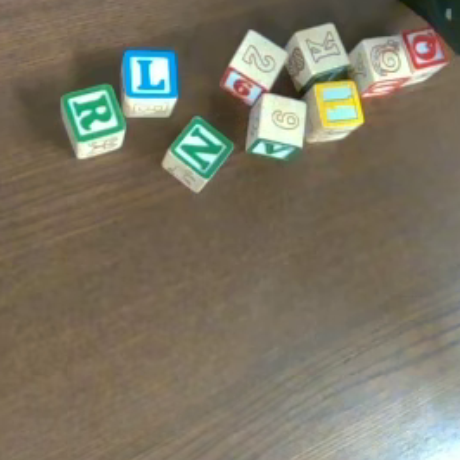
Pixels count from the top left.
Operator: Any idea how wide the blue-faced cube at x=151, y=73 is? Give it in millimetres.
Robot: 32 millimetres
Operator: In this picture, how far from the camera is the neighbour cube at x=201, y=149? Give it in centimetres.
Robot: 33.4 centimetres
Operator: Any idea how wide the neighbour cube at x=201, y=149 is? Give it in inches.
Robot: 1.2 inches
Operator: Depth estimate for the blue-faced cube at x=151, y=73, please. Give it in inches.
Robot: 13.1 inches
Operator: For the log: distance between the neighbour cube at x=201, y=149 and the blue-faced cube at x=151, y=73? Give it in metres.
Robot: 0.054 metres
